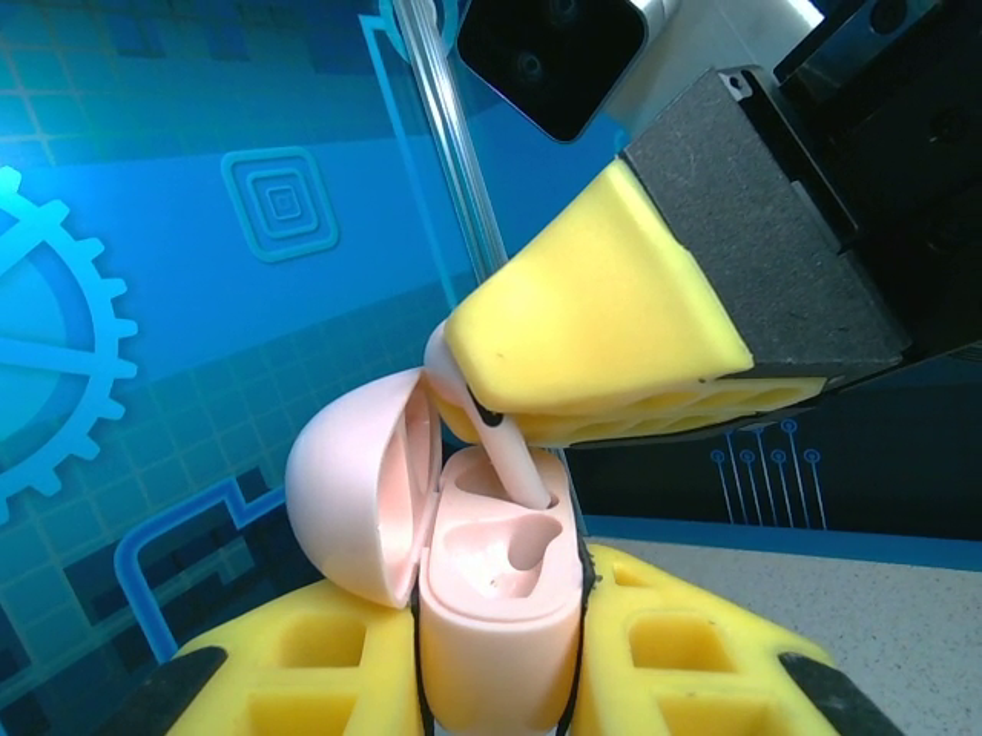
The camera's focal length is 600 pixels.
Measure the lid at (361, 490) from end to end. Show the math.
Real size ≈ 3.0 cm
Endpoints: (350, 590), (373, 382)
Size in pixels = √((373 − 350)² + (590 − 382)²) = 209 px
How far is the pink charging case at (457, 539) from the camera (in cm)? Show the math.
Real size ≈ 4.7 cm
Endpoints: (344, 396), (571, 684)
Size in pixels = √((571 − 344)² + (684 − 396)²) = 367 px
Distance from the camera = focal length × real size / size in pixels = 600 × 4.7 / 367 = 7.7 cm
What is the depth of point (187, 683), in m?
0.061
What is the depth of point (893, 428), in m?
0.632
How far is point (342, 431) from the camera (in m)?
0.077
